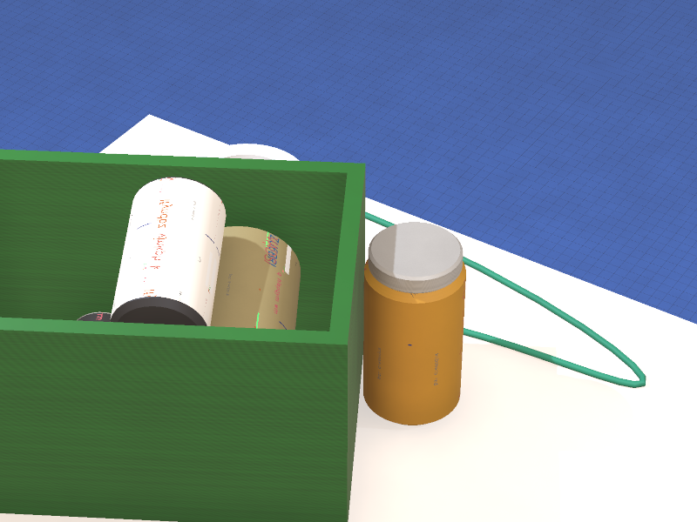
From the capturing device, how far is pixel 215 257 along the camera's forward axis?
132.8 centimetres

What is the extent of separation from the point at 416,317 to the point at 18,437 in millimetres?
285

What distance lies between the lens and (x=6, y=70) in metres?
3.199

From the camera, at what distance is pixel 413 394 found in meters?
1.409

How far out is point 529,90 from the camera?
3154 millimetres

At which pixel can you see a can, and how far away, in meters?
[171,254], 1.297 meters

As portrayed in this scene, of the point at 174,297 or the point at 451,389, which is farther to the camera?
the point at 451,389

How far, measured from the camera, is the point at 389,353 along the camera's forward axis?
1391 millimetres

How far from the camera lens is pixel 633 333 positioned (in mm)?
1518

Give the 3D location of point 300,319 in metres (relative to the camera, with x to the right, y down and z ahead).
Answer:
(-0.037, 0.045, 1.484)

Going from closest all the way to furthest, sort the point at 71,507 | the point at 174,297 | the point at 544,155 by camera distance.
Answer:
the point at 174,297
the point at 71,507
the point at 544,155

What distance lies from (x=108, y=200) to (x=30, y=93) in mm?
1769

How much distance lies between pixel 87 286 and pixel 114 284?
0.070 feet

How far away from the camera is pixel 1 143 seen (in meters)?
3.036

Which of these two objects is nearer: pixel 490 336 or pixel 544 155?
pixel 490 336

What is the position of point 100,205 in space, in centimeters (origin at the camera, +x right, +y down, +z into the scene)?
(-18.1, -4.1, 142.8)

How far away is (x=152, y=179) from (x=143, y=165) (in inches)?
0.53

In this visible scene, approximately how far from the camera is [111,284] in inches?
58.05
